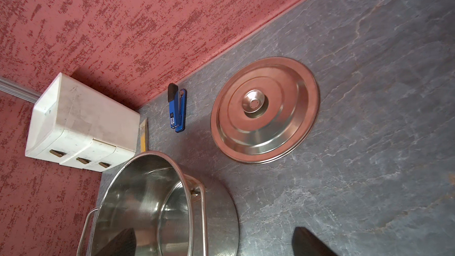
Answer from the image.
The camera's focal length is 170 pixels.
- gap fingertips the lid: 340 mm.
